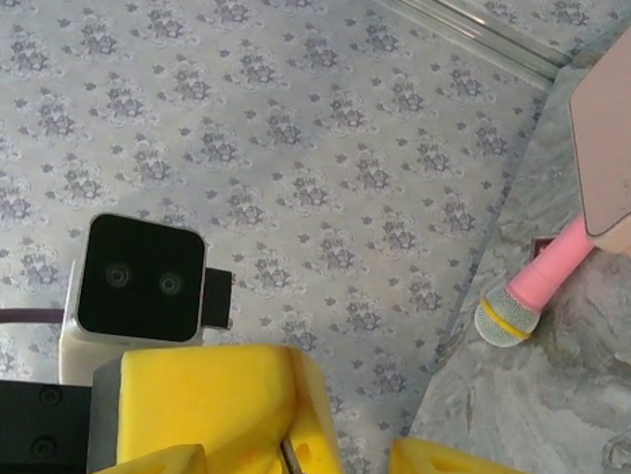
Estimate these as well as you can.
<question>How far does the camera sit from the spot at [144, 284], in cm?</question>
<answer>16.7 cm</answer>
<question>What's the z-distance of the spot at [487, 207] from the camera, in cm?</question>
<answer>68.9 cm</answer>
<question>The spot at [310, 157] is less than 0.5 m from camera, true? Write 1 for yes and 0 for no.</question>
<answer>0</answer>
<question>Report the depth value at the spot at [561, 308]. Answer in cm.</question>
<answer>45.2 cm</answer>
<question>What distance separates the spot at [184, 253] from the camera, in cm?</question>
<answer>17.7 cm</answer>
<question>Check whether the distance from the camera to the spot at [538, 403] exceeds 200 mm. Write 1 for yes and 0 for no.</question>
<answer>1</answer>
